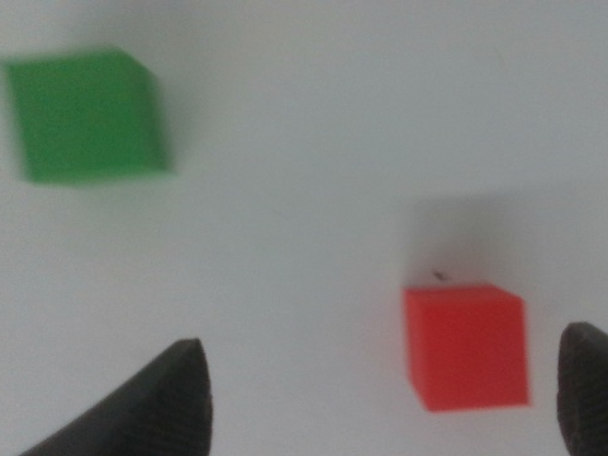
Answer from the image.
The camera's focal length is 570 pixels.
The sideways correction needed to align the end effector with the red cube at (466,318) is 3.5 centimetres to the right.
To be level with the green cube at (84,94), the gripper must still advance 13.7 centimetres.
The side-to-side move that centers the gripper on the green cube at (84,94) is 11.9 centimetres to the left.
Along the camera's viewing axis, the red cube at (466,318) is 23.8 centimetres out.
